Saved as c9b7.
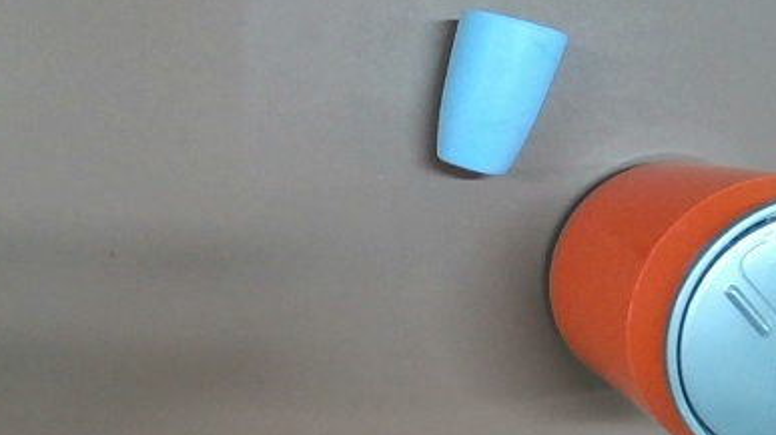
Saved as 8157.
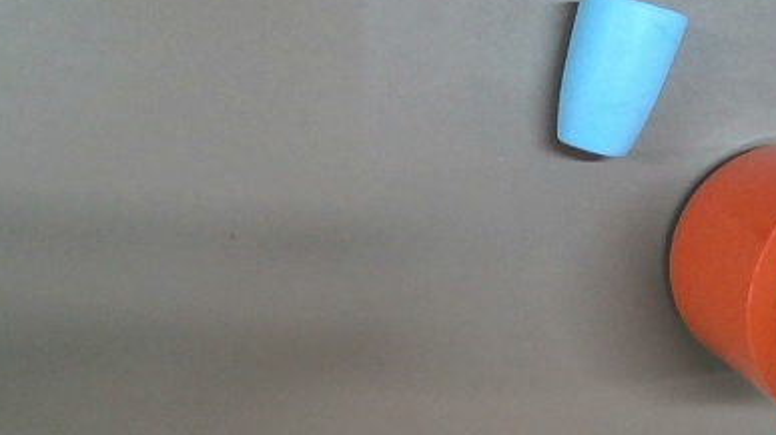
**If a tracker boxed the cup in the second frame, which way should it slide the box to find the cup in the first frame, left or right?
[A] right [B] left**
B

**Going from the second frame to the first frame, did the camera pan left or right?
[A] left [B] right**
B

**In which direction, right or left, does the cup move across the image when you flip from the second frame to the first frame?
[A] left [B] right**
A

